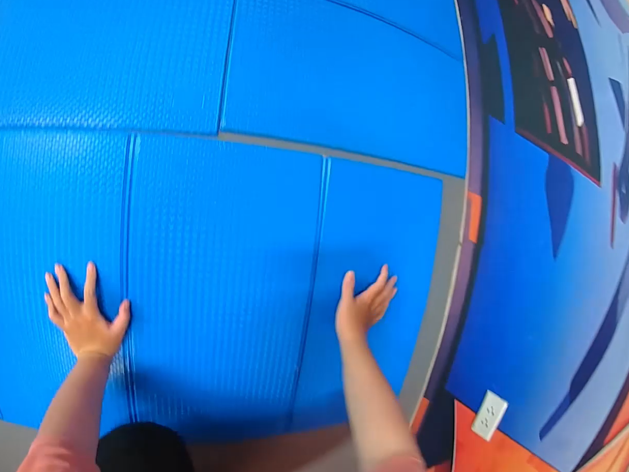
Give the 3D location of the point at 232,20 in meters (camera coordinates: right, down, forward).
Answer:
(-0.130, -0.387, 0.462)

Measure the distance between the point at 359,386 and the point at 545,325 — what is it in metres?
0.45

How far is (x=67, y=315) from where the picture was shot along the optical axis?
1.287 feet

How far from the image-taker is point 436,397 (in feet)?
2.63

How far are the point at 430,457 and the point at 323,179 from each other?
0.88 metres

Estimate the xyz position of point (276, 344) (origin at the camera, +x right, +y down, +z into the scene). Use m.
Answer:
(-0.069, 0.212, 0.592)

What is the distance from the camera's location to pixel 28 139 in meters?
0.75

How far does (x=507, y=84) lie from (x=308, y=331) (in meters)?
0.75

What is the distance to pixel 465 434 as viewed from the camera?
672 millimetres

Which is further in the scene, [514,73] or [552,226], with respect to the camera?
[514,73]

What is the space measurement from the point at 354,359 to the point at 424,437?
1.959ft

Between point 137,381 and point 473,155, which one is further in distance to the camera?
point 473,155

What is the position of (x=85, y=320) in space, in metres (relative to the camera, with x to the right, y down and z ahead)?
(-0.361, 0.144, 0.401)

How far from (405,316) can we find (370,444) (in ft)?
1.21

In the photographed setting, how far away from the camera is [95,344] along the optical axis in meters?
0.41

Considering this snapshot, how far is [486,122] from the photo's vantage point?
708 millimetres

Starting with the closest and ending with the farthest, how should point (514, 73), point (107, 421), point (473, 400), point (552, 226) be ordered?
1. point (107, 421)
2. point (552, 226)
3. point (514, 73)
4. point (473, 400)

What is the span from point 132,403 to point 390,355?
57.5cm

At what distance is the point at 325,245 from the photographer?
59.9 centimetres

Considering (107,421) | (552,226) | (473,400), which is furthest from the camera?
(473,400)

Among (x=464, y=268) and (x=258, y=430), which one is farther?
(x=464, y=268)

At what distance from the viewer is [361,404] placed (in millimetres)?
442

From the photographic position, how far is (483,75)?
0.69m
